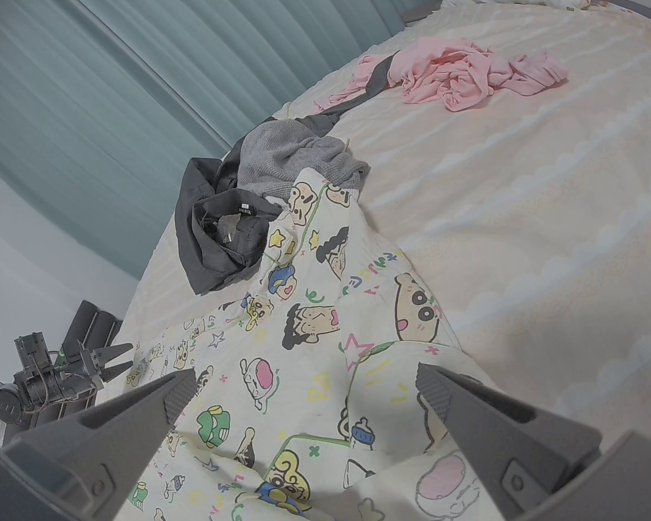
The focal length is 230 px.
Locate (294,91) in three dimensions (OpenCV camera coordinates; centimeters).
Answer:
(-15.8, -96.4, 114.9)

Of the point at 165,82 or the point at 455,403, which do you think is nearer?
the point at 455,403

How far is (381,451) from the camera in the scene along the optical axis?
10.7 cm

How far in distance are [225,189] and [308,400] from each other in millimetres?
394

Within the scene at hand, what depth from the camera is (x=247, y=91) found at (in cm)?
109.4

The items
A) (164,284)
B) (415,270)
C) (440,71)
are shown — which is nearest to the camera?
(415,270)

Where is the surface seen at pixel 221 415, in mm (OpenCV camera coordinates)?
(-102, 159, 199)

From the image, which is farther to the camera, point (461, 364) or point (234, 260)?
point (234, 260)

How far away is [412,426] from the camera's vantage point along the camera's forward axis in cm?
10.1

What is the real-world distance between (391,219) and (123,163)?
1.839m

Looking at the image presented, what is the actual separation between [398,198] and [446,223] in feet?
0.215

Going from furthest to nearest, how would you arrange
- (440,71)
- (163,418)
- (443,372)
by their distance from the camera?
(440,71) → (443,372) → (163,418)

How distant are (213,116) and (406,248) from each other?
4.752 feet

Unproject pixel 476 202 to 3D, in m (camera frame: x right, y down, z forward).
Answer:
(0.132, -0.049, 0.184)

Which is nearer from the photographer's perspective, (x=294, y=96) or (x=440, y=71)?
(x=440, y=71)

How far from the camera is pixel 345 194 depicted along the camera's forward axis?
24.3 cm

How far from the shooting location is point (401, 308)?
0.160 meters

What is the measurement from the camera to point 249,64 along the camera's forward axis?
994 mm

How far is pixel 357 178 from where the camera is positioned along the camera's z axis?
0.281m

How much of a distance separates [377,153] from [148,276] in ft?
2.689

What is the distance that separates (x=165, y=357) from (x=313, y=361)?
0.296 metres

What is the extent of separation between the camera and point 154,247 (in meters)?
1.733

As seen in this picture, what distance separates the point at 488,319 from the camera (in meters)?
0.137
